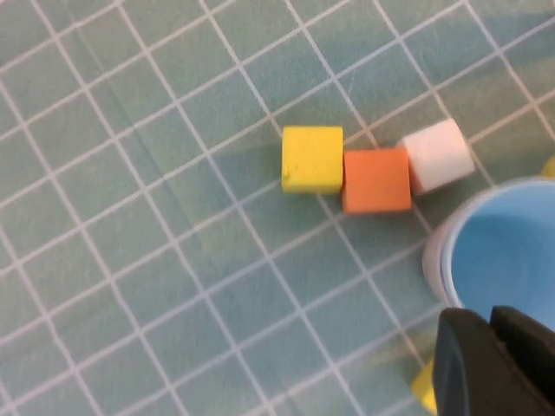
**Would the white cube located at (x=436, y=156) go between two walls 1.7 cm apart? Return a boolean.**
false

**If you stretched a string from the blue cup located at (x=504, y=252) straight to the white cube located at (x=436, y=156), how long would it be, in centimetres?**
Just about 7.0 cm.

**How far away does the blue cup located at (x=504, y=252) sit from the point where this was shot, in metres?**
Roughly 0.313 m from the viewpoint.

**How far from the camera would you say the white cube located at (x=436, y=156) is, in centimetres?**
30.9 cm from the camera.

